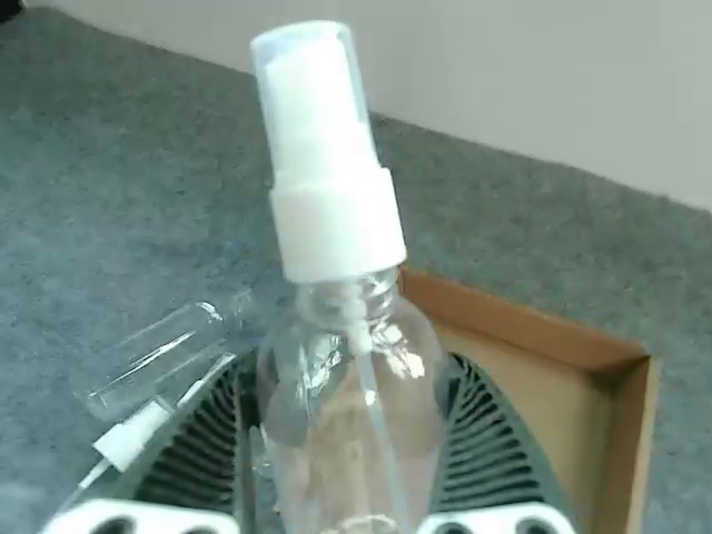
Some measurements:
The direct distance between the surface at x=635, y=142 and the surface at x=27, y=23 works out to 0.635m.
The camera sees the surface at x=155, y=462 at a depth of 0.080m.
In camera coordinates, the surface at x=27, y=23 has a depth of 0.559m.
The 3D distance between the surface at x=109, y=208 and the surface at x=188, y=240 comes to 0.077m.
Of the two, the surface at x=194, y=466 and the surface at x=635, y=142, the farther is the surface at x=635, y=142.
